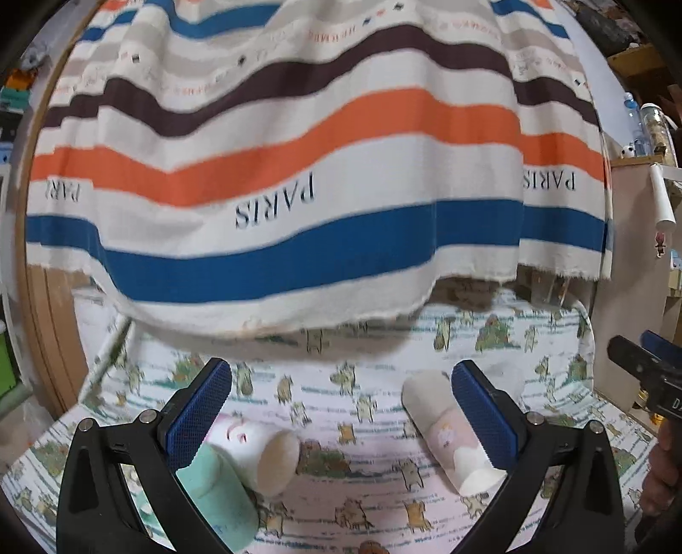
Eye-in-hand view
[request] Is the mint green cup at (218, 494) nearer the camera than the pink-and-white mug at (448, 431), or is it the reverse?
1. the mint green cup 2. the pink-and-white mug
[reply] 1. the mint green cup
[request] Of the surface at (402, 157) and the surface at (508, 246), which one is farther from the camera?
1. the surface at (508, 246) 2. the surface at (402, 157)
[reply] 1. the surface at (508, 246)
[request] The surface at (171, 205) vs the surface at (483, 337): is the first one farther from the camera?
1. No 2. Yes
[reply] 1. No
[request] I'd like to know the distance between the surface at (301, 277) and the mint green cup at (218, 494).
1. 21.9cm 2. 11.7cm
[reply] 1. 21.9cm
